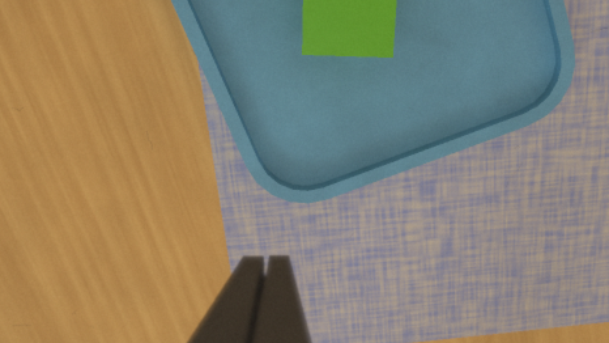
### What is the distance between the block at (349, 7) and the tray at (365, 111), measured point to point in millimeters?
68

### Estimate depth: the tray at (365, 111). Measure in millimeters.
305

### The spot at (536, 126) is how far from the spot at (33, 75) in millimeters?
255

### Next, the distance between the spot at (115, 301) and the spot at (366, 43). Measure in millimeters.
204

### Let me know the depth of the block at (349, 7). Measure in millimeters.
250

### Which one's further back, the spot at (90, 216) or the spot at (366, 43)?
spot at (90, 216)

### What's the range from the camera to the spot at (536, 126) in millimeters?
311

